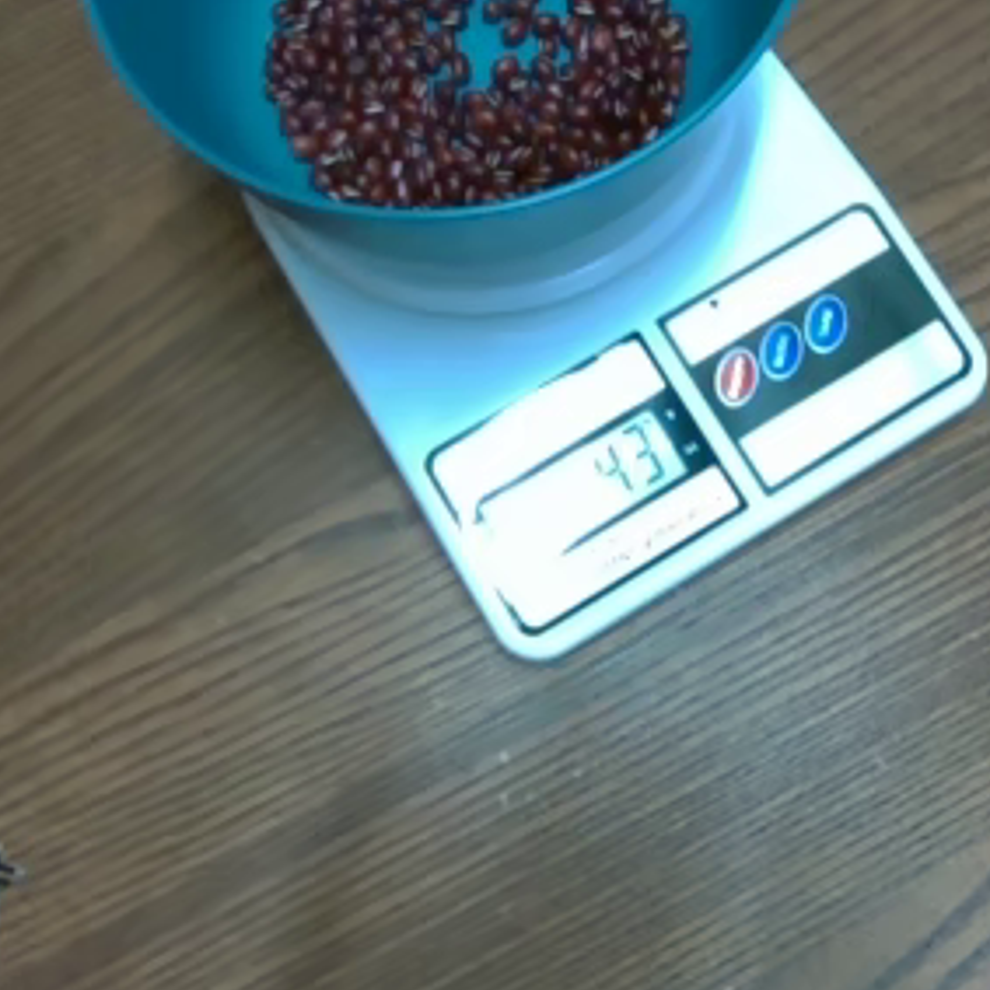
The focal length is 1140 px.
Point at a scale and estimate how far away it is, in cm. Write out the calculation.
Pixel: (627, 400)
Opposite edges: (385, 440), (859, 163)
Apparent span = √((859 − 385)² + (440 − 163)²) = 549 px
True span ≈ 15.2 cm
Depth = focal length × true span / apparent span = 1140 × 15.2 / 549 = 31.6 cm
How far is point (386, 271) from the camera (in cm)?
29.1
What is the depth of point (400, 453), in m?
0.305
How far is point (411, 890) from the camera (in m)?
0.297
